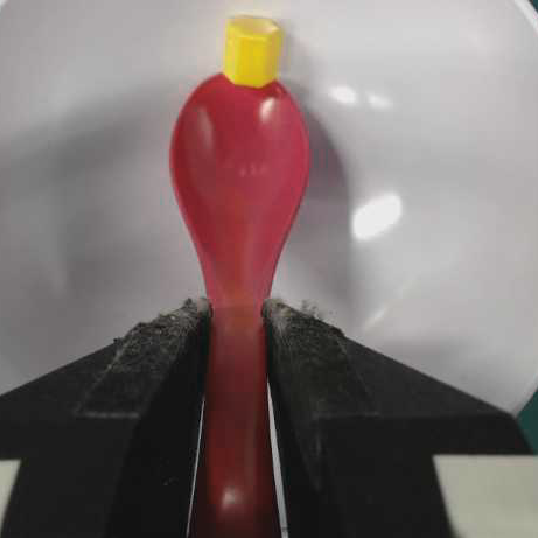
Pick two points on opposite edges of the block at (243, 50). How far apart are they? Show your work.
Actual size: about 1.4 cm
Edge pixels: (224, 48), (280, 55)
Size in the image = sqrt((280 - 224)^2 + (55 - 48)^2) = 56 px
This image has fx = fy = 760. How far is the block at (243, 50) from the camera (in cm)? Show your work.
Depth = focal length * actual size / size in the image = 760 * 1.4 / 56 = 19.0 cm
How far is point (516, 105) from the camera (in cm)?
17.8
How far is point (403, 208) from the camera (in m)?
0.211
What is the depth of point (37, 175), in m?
0.200
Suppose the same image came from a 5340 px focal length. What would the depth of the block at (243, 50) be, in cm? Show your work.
Depth = focal length * actual size / size in the image = 5340 * 1.4 / 56 = 133.5 cm
